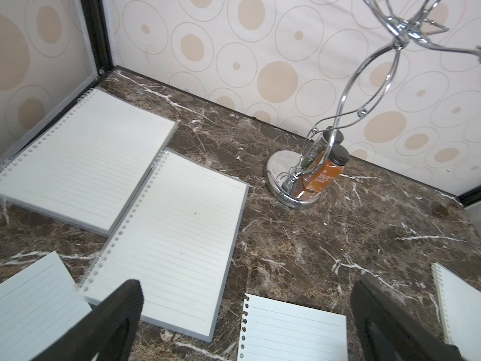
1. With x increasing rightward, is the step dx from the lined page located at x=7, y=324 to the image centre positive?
Yes
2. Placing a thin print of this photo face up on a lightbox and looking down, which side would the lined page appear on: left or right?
Left
